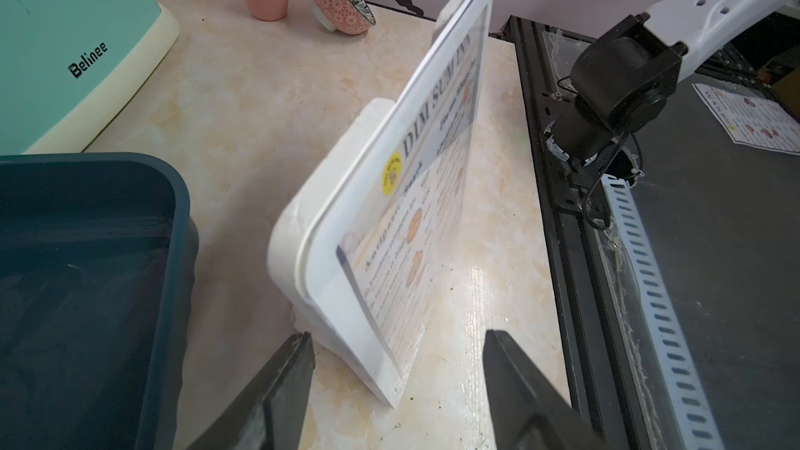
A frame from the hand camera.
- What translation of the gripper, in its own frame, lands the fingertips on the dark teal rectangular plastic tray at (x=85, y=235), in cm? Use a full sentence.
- Shift 26.0 cm to the left, 6.0 cm down and 14.1 cm forward.
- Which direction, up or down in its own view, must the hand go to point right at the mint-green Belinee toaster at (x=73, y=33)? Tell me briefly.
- Go up.
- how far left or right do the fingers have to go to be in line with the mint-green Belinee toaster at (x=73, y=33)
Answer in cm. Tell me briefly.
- From here, 28.3 cm to the left.
